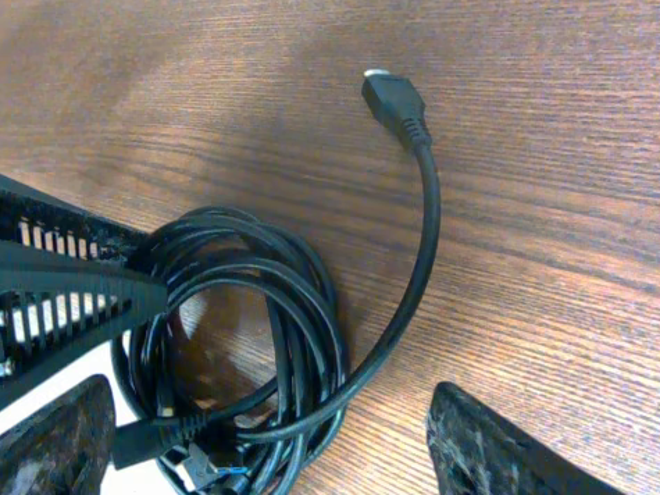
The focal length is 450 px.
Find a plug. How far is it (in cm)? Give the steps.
Position in the image: (393, 99)
Opposite edges: (378, 118), (420, 96)
Apparent span = √((420 - 378)² + (118 - 96)²) = 47 px
Physical span ≈ 2.0 cm
Depth = focal length · physical span / apparent span = 450 · 2.0 / 47 = 19.1 cm
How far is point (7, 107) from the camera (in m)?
0.385
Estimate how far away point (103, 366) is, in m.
0.258
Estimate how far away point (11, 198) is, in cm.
18.9
